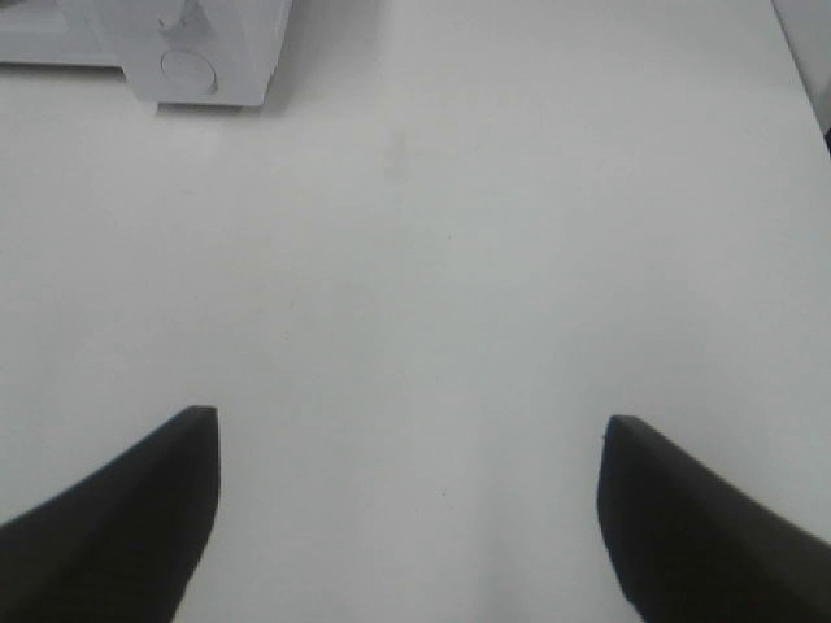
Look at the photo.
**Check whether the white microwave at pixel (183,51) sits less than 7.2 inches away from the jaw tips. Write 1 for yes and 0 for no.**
0

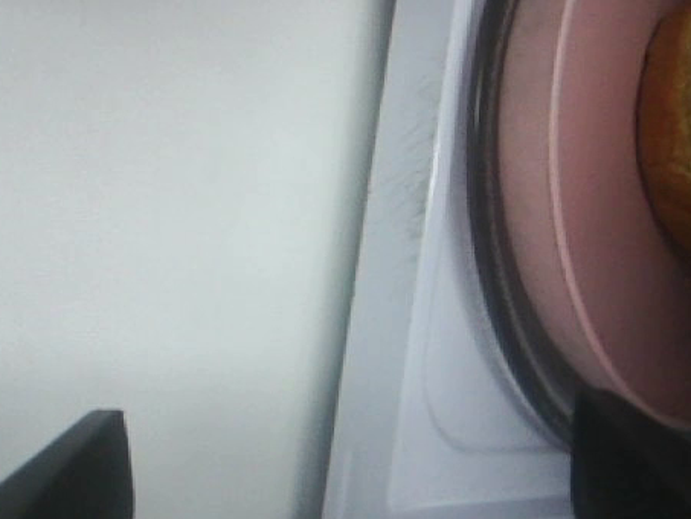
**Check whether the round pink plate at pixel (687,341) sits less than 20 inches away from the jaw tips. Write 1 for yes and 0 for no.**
1

